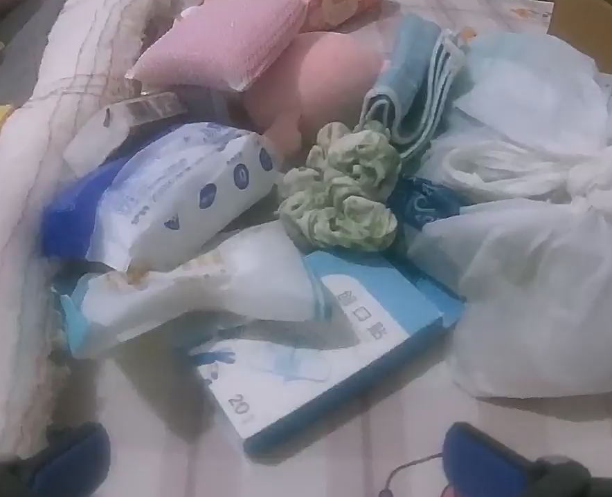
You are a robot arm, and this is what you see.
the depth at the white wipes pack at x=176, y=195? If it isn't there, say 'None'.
23.8 cm.

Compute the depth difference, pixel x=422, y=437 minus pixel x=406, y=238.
-3.8 cm.

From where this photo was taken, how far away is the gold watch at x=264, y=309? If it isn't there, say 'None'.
None

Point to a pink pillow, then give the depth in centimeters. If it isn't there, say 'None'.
x=224, y=36, 29.8 cm

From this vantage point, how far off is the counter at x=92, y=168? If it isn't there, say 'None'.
None

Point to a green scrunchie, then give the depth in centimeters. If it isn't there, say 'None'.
x=342, y=188, 26.8 cm

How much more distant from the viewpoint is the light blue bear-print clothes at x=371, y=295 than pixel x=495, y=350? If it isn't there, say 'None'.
None

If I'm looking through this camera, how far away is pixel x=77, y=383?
23.5 cm.

